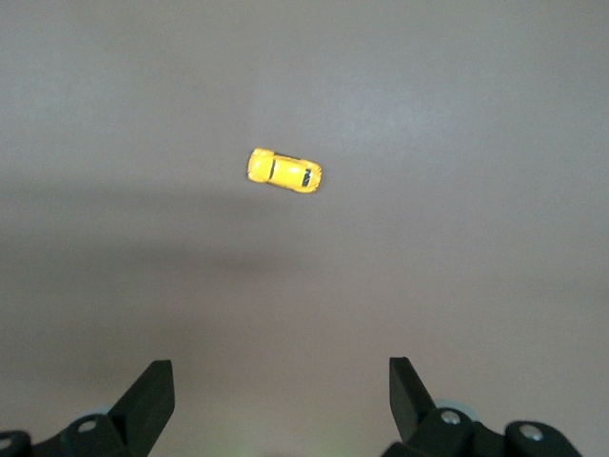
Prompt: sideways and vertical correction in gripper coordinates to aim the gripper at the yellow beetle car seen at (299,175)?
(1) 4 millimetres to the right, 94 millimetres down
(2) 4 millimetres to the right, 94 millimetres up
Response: 2

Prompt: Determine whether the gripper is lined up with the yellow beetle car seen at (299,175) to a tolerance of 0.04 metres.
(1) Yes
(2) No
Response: 2

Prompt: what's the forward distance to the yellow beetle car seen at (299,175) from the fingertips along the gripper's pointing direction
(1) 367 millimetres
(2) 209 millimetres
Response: 1

